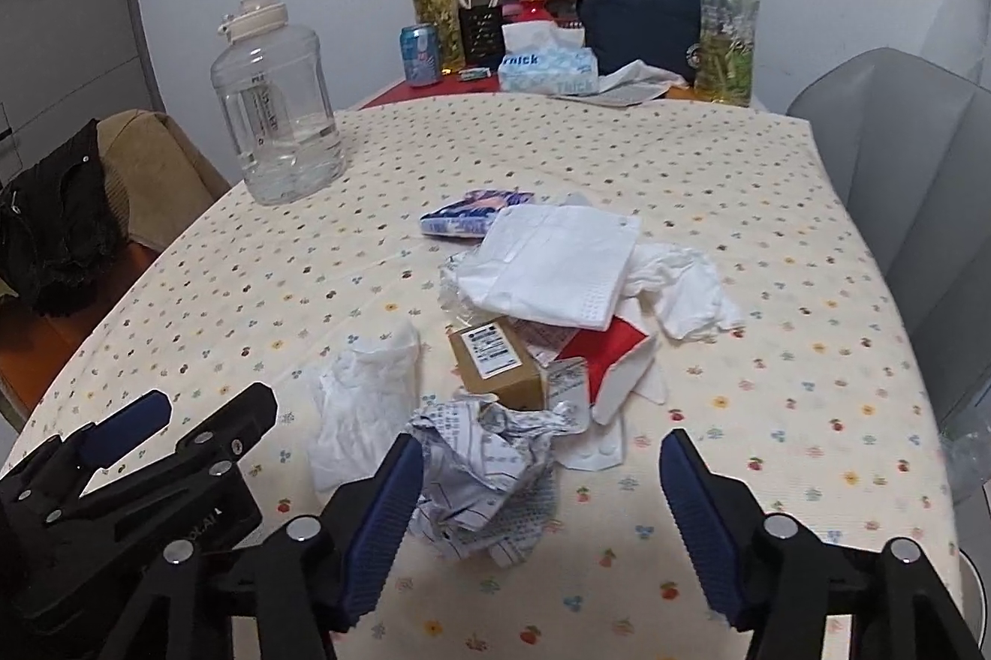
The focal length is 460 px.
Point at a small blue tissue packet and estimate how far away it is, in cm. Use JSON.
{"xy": [468, 213], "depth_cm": 30.4}
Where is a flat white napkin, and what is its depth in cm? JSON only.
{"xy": [558, 262], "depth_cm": 22.1}
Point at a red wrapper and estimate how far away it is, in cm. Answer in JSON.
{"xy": [611, 348], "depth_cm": 20.3}
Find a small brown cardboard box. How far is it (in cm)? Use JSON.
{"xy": [498, 363], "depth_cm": 21.2}
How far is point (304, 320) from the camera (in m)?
0.286
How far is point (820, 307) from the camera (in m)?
0.268
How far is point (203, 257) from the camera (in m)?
0.365
